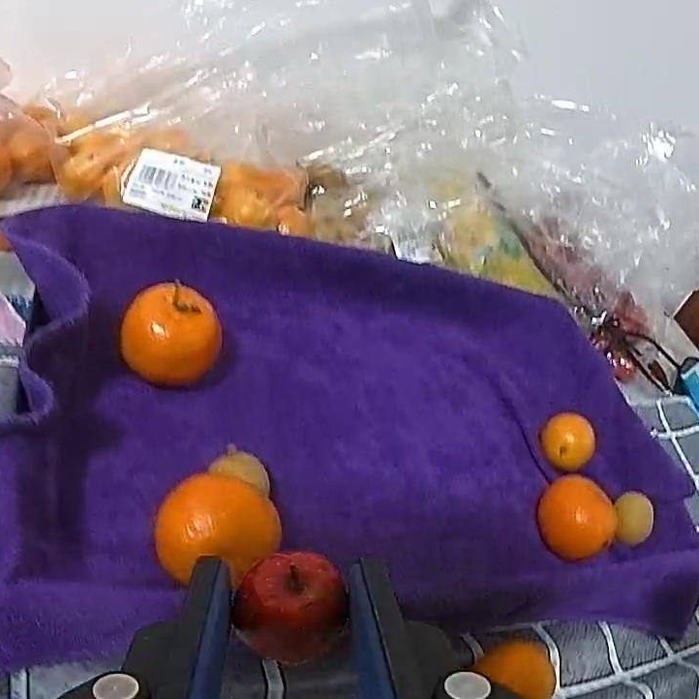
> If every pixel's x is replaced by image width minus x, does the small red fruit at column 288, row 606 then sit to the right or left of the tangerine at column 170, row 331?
Left
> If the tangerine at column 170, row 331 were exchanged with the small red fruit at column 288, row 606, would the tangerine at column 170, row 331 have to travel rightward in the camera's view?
Yes
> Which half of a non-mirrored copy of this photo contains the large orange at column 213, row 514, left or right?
Left
